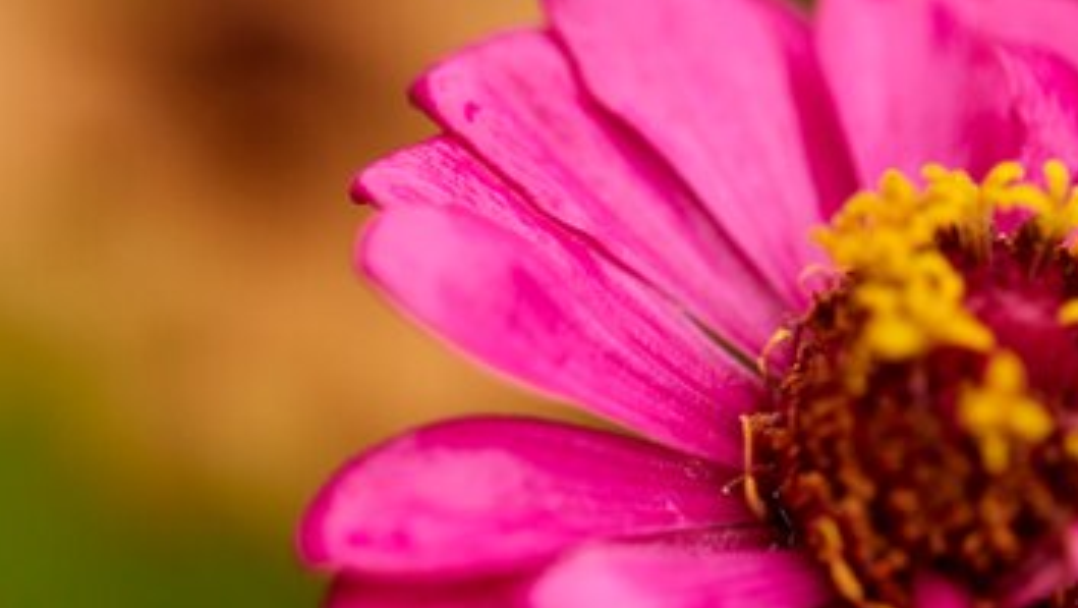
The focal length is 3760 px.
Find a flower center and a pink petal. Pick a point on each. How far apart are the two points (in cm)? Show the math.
Flower center: pixel (978, 401), depth ≈ 16.5 cm
Pink petal: pixel (505, 499), depth ≈ 15.9 cm
Gap in the image plane ≈ 2.1 cm
Depth gap = 16.5 - 15.9 = 0.6 cm
Total distance = sqrt(gap in the image plane^2 + depth gap^2) = sqrt(2.1^2 + 0.6^2) = 2.2 cm
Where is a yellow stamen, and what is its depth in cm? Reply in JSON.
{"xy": [1003, 413], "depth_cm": 16.5}
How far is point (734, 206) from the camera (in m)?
0.178
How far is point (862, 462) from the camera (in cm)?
16.8
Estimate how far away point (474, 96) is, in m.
0.170
